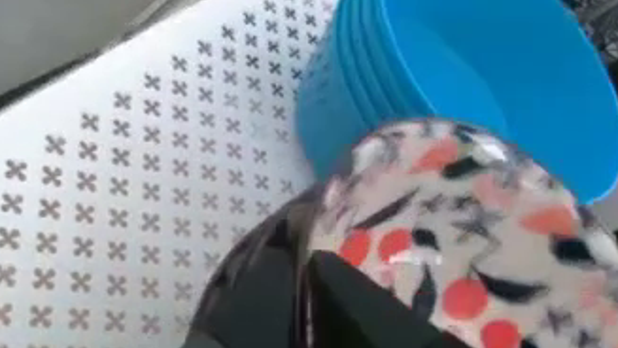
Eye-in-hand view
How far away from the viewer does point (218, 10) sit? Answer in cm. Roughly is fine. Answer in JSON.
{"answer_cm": 27}
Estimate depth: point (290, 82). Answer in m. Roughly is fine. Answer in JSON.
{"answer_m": 0.28}
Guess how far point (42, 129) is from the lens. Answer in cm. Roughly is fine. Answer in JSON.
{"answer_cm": 20}
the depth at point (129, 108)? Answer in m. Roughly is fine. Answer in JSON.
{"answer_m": 0.23}
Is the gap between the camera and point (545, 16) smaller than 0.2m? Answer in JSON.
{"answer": false}
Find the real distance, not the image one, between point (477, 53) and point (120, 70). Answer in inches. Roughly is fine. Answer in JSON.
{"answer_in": 7}
